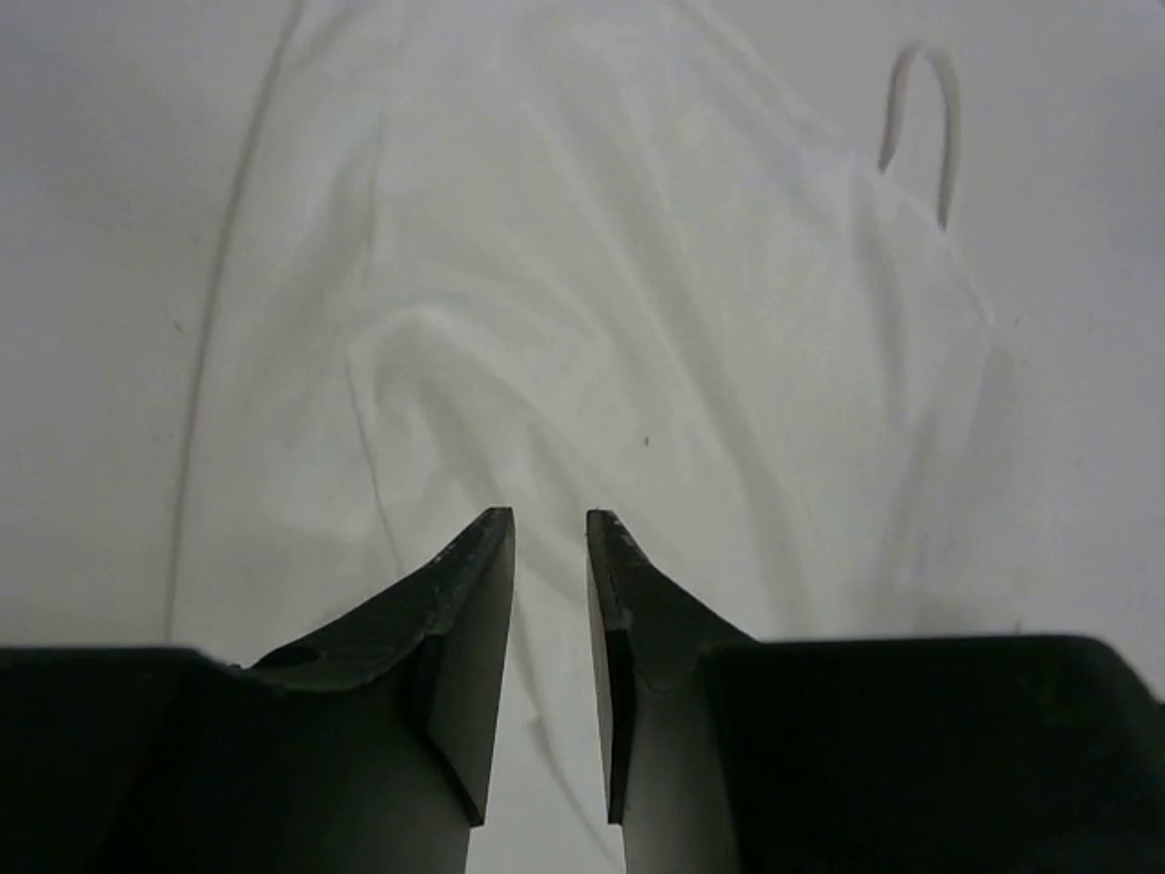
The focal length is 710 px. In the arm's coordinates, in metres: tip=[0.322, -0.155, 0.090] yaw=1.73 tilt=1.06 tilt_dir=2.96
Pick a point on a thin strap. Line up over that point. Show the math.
Thin strap: pixel (940, 62)
Spot straight below the gripper: (423, 520)
Gap right in the image ≈ 0.256 m
Gap up in the image ≈ 0.224 m
Image right, in the arm's axes = (cos(yaw), sin(yaw)) = (cos(1.73), sin(1.73)) = (-0.159, 0.987)
Image up, in the arm's axes = (-sin(yaw), cos(yaw)) = (-0.987, -0.159)
Move = gap right × image right + gap up × image up = 0.256 × (-0.159, 0.987) + 0.224 × (-0.987, -0.159) = (-0.262, 0.217) m
Goal = tip + move = (0.322, -0.155) + (-0.262, 0.217) = (0.060, 0.062) m
Length of the move = √((-0.262)² + 0.217²) = 0.340 m
Lined up before the move (within 0.02 m)? 0.340 ≥ 0.02, so no
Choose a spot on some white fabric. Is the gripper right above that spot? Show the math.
White fabric: pixel (556, 268)
Spot straight below the gripper: (423, 520)
Gap right in the image ≈ 0.043 m
Gap up in the image ≈ 0.085 m
Image right, in the arm's axes = (cos(yaw), sin(yaw)) = (cos(1.73), sin(1.73)) = (-0.159, 0.987)
Image up, in the arm's axes = (-sin(yaw), cos(yaw)) = (-0.987, -0.159)
Move = gap right × image right + gap up × image up = 0.043 × (-0.159, 0.987) + 0.085 × (-0.987, -0.159) = (-0.091, 0.029) m
Goal = tip + move = (0.322, -0.155) + (-0.091, 0.029) = (0.231, -0.126) m
Length of the move = √((-0.091)² + 0.029²) = 0.096 m
Lined up (within 0.02 m)? 0.096 ≥ 0.02, so no
